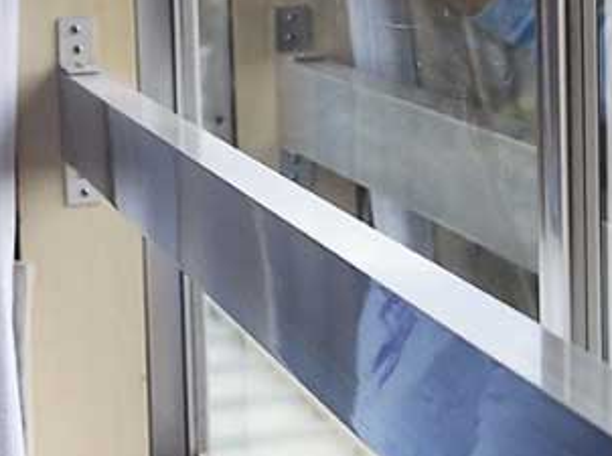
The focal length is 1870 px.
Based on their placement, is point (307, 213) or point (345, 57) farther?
point (345, 57)

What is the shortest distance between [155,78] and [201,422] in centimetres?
39

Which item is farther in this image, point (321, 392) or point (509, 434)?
point (321, 392)

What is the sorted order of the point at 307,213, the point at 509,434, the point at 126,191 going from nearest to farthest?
the point at 509,434, the point at 307,213, the point at 126,191

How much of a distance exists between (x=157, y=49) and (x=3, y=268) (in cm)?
29

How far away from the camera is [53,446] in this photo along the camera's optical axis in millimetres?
2061

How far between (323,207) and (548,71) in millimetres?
237

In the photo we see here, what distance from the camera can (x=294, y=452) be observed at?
1.76m

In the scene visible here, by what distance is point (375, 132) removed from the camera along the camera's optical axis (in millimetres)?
1299

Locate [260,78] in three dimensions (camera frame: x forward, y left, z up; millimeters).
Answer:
(1681, 41, 134)

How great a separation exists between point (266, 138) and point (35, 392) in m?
0.55

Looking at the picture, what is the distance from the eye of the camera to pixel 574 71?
856mm

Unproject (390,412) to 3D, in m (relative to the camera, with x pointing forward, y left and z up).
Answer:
(0.87, -0.04, -0.09)

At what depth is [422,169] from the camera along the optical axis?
3.86 feet

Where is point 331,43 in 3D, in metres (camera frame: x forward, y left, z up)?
(1.43, -0.02, 0.14)

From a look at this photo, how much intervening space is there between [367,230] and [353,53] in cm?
37

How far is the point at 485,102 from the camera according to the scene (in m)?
1.04

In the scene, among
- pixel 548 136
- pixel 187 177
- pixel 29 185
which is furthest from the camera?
pixel 29 185

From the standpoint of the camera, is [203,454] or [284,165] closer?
[284,165]

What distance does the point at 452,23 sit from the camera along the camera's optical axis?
110cm

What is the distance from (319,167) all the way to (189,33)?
525 mm

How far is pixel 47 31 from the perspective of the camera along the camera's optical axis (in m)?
1.95

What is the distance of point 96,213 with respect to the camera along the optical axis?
2003mm
